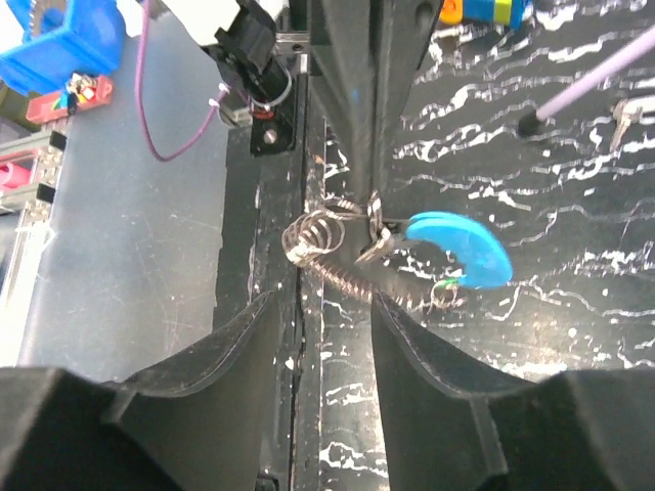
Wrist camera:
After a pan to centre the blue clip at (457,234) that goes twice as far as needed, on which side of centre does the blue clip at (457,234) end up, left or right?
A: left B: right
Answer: A
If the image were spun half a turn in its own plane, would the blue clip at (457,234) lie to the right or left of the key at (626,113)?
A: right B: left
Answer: A
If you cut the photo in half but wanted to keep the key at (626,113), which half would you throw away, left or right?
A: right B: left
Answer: B
